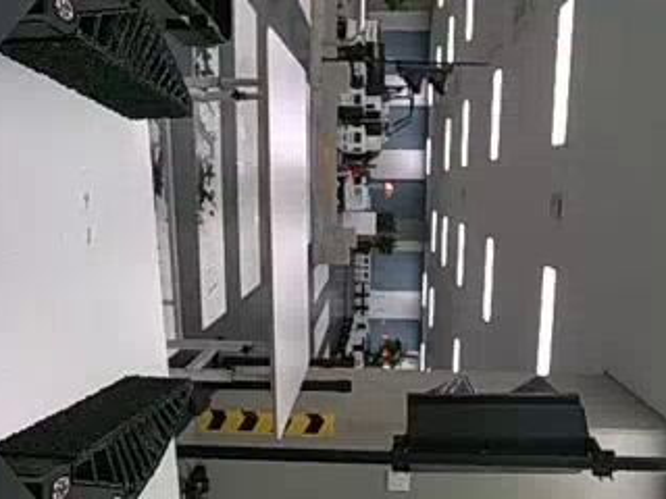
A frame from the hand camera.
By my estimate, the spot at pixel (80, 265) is 0.47 m from the camera.
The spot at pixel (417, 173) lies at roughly 12.71 m from the camera.
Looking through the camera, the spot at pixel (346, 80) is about 6.77 m away.
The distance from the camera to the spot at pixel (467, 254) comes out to 8.21 m.
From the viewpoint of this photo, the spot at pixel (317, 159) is 6.98 m away.
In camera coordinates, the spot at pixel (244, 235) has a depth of 3.52 m.
